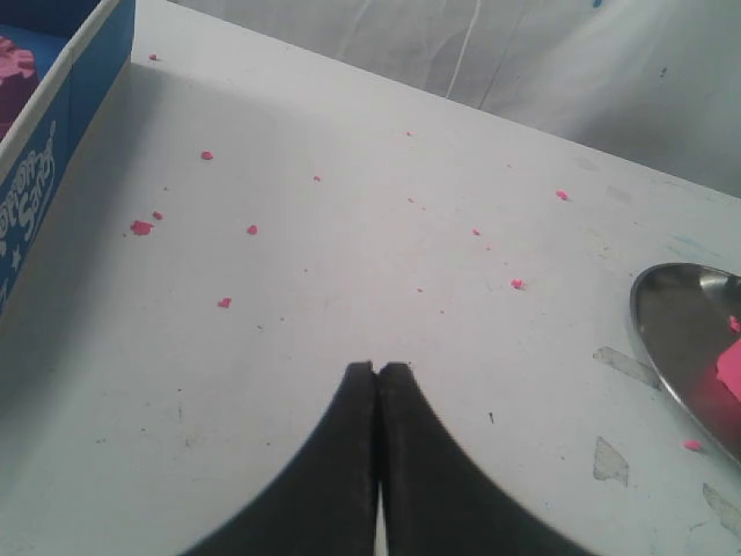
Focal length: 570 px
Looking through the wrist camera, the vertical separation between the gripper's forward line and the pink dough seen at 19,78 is five centimetres up.
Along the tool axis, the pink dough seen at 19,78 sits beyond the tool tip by thirty-one centimetres.
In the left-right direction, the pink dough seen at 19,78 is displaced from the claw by twenty-four centimetres to the left.
